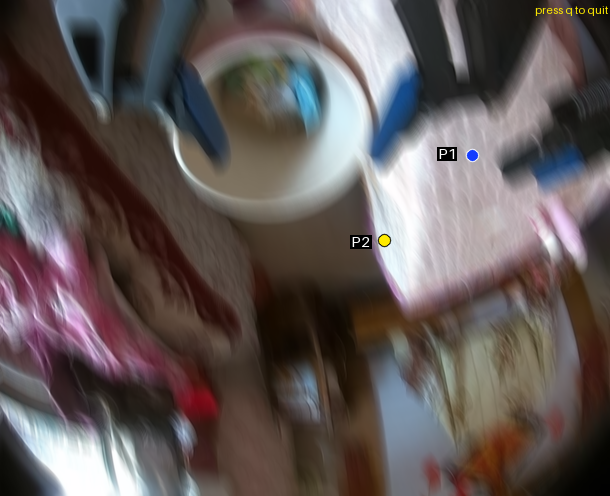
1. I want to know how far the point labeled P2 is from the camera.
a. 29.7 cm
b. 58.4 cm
b
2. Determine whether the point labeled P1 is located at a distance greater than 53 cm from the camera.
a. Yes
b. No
b
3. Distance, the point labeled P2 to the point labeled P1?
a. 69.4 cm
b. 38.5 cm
b
